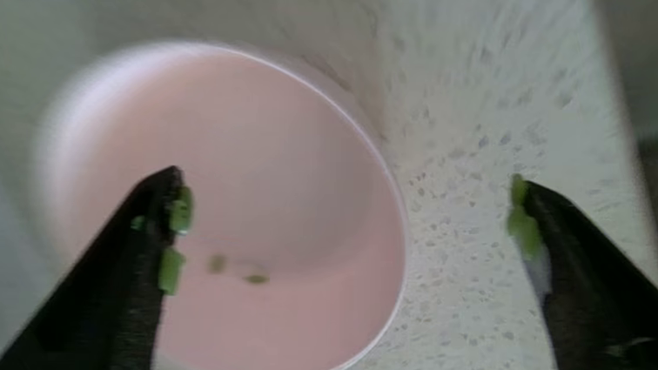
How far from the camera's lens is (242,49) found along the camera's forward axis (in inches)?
8.63

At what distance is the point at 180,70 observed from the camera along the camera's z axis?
0.226 m

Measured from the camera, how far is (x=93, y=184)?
23.2 centimetres

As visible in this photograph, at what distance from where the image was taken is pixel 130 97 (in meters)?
0.230

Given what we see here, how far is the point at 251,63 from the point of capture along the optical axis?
22.1 centimetres

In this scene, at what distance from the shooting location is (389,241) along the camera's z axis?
23.4 centimetres

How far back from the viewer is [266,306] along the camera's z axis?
10.12 inches
